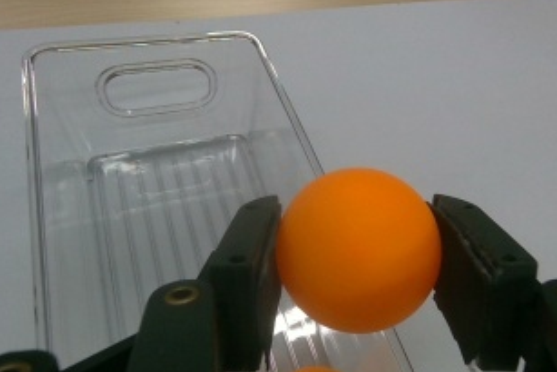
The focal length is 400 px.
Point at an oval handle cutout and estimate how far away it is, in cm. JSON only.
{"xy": [147, 89], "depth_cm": 24.5}
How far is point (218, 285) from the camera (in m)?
0.07
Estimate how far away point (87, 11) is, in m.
0.30
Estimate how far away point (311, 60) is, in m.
0.30
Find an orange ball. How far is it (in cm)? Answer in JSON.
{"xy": [358, 238], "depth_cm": 7.4}
